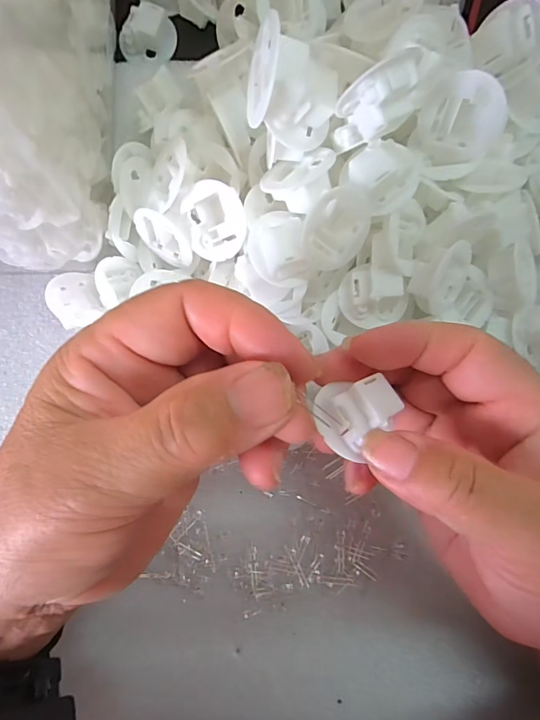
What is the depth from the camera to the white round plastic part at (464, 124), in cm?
17.7
